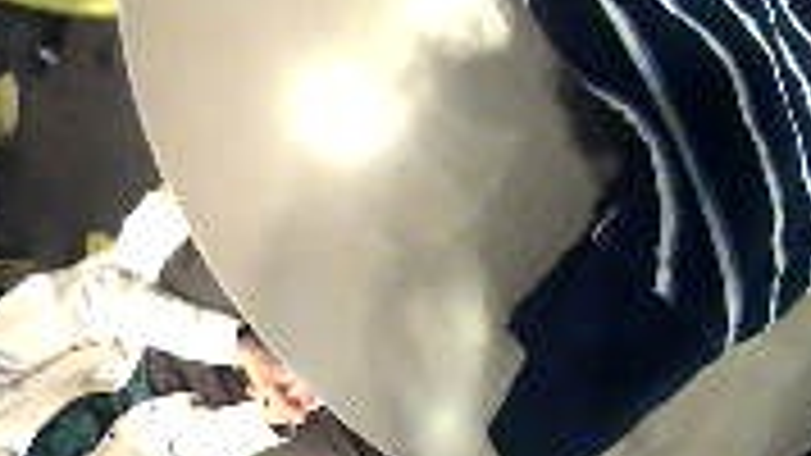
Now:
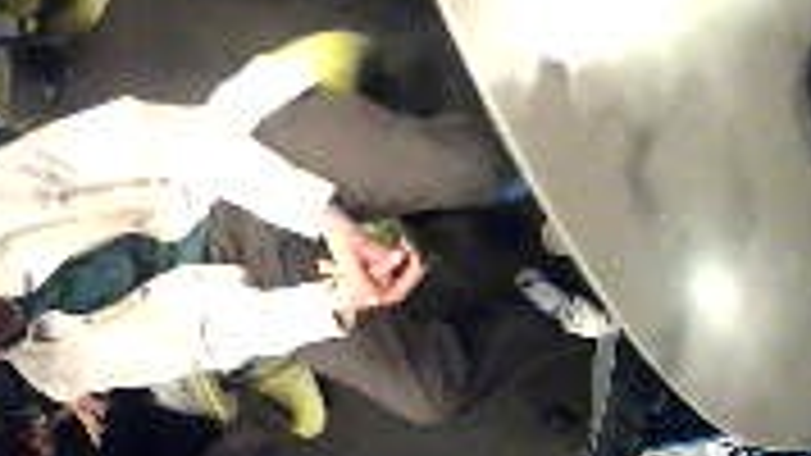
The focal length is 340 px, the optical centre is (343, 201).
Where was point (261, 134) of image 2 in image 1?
[166, 280]
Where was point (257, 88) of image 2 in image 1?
[150, 236]
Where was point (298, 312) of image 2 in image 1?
[249, 420]
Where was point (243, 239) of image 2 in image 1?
[181, 370]
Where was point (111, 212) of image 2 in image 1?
[59, 383]
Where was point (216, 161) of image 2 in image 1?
[132, 317]
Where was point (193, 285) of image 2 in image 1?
[152, 417]
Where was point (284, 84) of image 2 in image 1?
[172, 228]
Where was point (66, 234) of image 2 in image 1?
[29, 411]
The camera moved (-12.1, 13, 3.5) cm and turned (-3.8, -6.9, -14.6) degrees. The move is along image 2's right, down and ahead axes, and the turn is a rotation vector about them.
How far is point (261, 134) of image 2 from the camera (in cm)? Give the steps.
Same point in image 1: (166, 280)
Lens distortion: too large to triangulate
Depth by eye ≈ 50.3 cm
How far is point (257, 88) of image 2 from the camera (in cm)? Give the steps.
Same point in image 1: (150, 236)
Lens distortion: too large to triangulate
Depth by eye ≈ 52.9 cm
